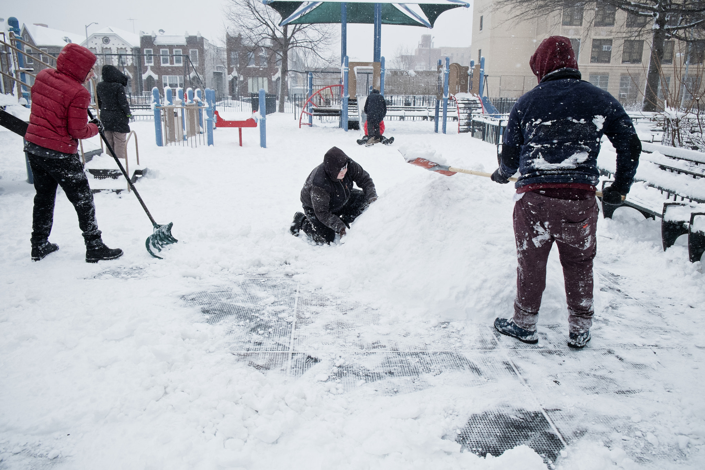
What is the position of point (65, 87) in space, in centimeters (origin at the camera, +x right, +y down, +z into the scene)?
(-231, -119, 351)

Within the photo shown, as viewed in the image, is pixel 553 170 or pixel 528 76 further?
pixel 528 76

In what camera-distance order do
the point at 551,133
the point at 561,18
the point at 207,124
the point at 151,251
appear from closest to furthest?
the point at 551,133 < the point at 151,251 < the point at 207,124 < the point at 561,18

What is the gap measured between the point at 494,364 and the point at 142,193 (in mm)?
5490

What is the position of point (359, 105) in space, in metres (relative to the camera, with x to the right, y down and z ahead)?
(0.23, -4.25, 14.30)

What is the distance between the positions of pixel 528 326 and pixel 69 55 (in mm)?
4010

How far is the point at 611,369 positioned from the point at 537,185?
1112 mm

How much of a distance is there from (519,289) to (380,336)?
91 cm

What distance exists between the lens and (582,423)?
80.4 inches

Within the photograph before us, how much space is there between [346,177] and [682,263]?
10.1 ft

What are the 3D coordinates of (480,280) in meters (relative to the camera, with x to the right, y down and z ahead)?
(0.91, 0.32, 3.09)

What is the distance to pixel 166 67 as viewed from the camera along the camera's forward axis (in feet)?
142

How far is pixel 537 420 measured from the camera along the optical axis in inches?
81.1

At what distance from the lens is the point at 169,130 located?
1103 centimetres

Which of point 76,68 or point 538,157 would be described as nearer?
point 538,157

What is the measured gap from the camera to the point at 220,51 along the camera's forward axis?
49.2 meters

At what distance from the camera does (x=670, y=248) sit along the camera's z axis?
3910 millimetres

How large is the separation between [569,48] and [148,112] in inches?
905

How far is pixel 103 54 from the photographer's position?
54.6 ft

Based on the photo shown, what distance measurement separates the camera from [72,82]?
11.7ft

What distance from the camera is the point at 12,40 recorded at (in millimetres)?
7336

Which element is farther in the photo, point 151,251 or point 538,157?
point 151,251

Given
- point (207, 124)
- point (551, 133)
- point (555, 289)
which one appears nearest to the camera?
point (551, 133)
